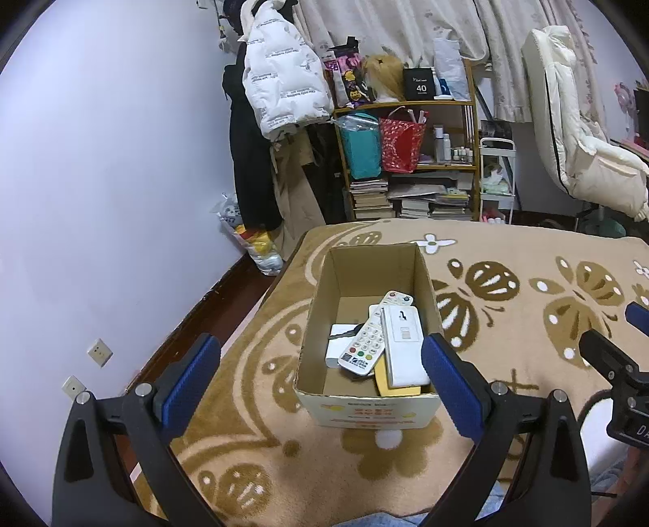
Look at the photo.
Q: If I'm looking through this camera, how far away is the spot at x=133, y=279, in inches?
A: Its depth is about 32.3 in.
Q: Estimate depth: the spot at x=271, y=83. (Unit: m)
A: It's about 0.739 m away.
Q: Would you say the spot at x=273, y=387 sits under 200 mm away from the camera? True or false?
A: false
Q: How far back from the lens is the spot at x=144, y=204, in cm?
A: 83.6 cm, roughly.
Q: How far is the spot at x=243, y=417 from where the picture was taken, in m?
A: It's 0.300 m away.
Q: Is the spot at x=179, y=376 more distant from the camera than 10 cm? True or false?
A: false
